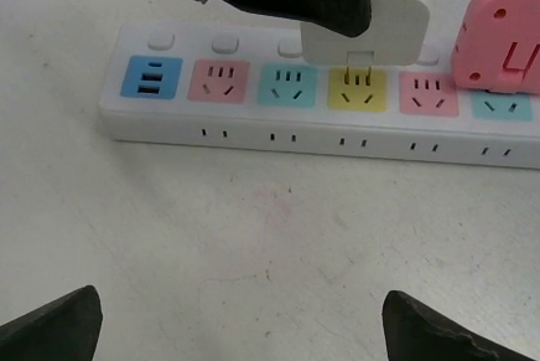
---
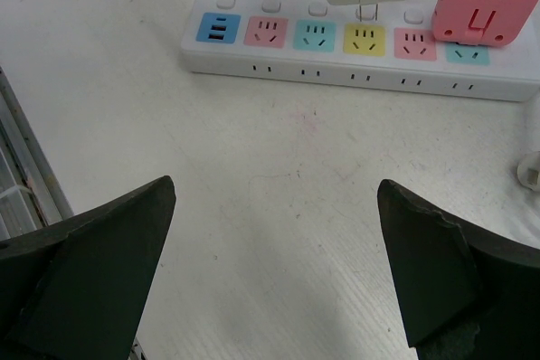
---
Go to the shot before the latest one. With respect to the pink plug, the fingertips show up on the left side of the frame.
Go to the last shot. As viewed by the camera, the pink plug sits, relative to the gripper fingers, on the right.
